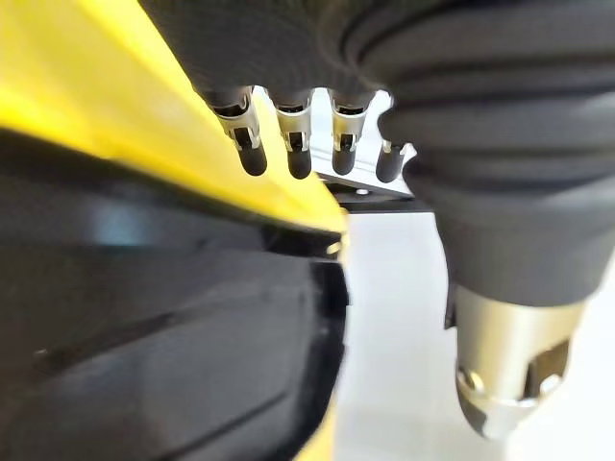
Q: how far away is the spot at column 44, row 355 from the camera in this shot
[a] 13 cm
[b] 26 cm
[c] 9 cm
[d] 18 cm
A: [a]
Q: Is the spot at column 541, row 345 nearer the camera than the spot at column 434, row 39 is?
[a] Yes
[b] No
A: [b]
Q: What distance is the spot at column 105, row 109 from the camera at?
[a] 13 cm
[b] 6 cm
[c] 9 cm
[d] 4 cm
A: [a]
Q: Find the distance between the spot at column 77, row 198 and the camera.
[a] 13 cm
[b] 7 cm
A: [a]
